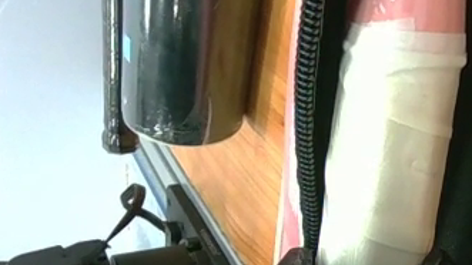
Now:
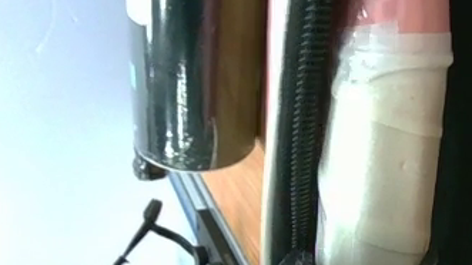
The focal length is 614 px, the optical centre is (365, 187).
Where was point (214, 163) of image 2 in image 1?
[206, 139]
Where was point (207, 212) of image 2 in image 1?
[178, 188]
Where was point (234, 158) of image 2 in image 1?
[223, 135]
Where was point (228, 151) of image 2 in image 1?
[219, 128]
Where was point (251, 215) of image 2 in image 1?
[234, 194]
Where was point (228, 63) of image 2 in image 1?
[225, 39]
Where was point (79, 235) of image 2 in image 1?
[36, 209]
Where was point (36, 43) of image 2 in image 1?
out of view
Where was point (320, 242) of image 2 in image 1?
moved
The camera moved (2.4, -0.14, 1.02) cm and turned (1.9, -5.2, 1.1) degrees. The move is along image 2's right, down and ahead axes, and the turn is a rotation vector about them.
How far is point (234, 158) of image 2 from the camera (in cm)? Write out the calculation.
Same point in image 1: (223, 135)
Lens distortion: small
With the camera's turn undone = (223, 135) rotated by (-1.9, 5.2, -1.1) degrees = (280, 158)
Parallax in x = 280 - 234 = 46 px
Pixels from centre = 280 - 365 = -85 px
Depth = (focal length × move right - pixels from centre × move ahead) / parallax = (614 × 2.4 - (-85) × 1.02) / 46 = (1473.6 - (-86.7)) / 46 = 1560.3 / 46 = 33.9 cm
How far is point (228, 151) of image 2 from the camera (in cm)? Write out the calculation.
Same point in image 1: (219, 128)
Lens distortion: small
With the camera's turn undone = (219, 128) rotated by (-1.9, 5.2, -1.1) degrees = (276, 152)
Parallax in x = 276 - 228 = 48 px
Pixels from centre = 276 - 365 = -89 px
Depth = (focal length × move right - pixels from centre × move ahead) / parallax = (614 × 2.4 - (-89) × 1.02) / 48 = (1473.6 - (-90.78)) / 48 = 1564.38 / 48 = 32.6 cm
